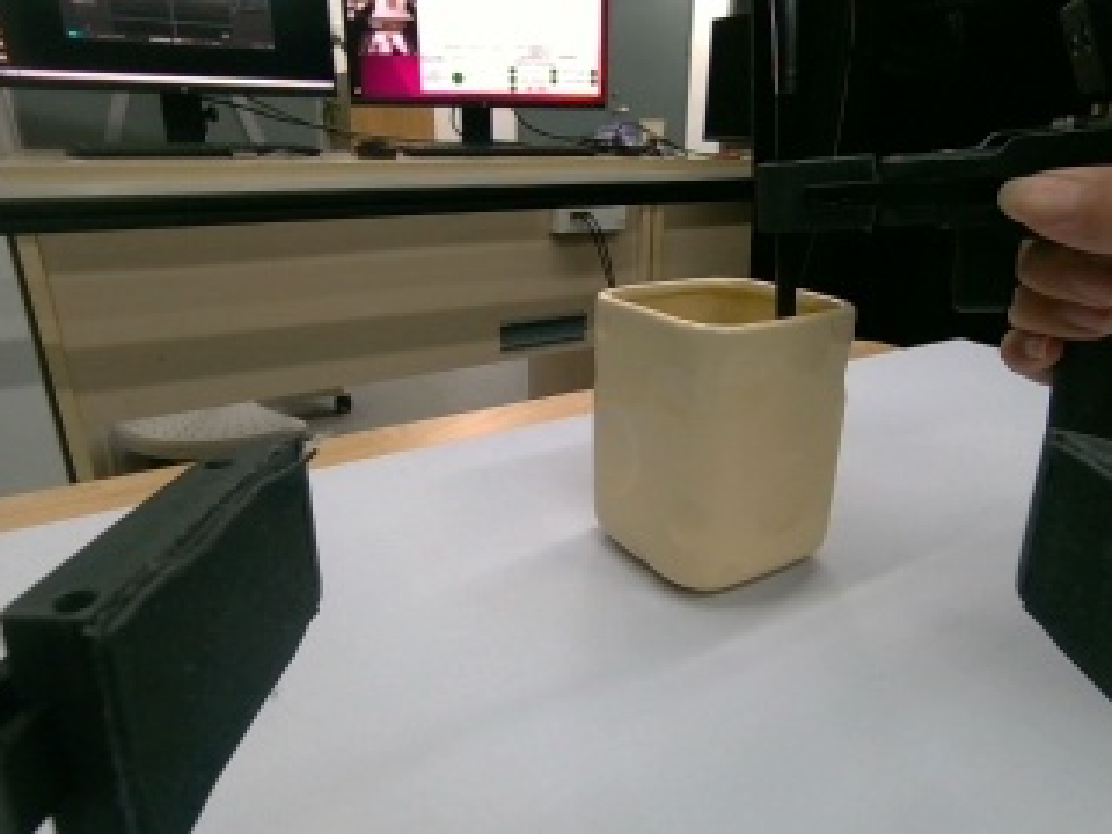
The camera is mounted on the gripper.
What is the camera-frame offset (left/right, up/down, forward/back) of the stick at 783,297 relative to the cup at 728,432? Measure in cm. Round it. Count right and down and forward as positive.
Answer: (3, -5, 2)
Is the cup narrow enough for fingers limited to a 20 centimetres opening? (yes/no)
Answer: yes
